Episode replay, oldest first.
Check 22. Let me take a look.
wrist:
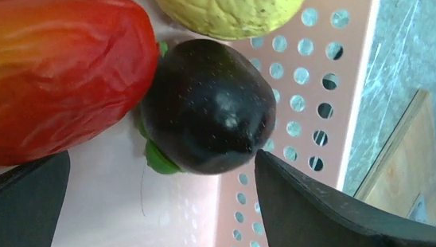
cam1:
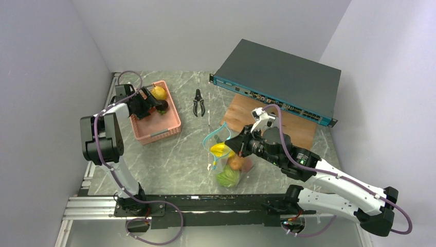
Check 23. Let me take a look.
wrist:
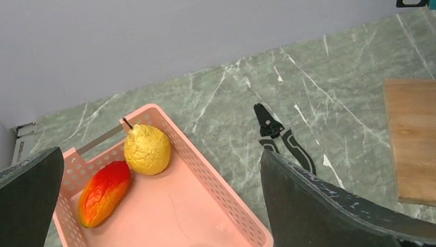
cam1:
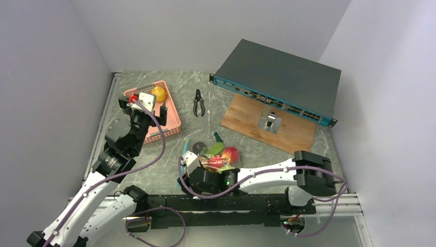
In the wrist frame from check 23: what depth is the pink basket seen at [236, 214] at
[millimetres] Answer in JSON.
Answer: {"answer_mm": 448}
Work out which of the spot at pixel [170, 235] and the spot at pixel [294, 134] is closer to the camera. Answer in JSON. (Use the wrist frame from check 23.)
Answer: {"answer": "spot at pixel [170, 235]"}
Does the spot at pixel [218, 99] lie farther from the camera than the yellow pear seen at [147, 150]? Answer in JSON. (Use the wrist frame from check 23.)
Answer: {"answer": true}
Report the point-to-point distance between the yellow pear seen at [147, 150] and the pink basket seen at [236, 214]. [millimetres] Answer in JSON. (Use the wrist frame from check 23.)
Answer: {"answer_mm": 158}
